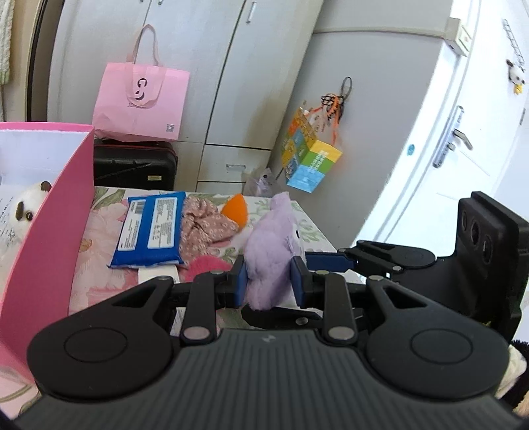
**Question:** Suppose the orange sponge is to be moved into the blue wipes pack's column of the photo. Is the needed shift toward the left?
**Answer:** yes

**Question:** A cursor meant for the blue wipes pack was placed on the orange sponge by mistake. Which direction, as seen in this photo, corrects it: right or left?
**Answer:** left

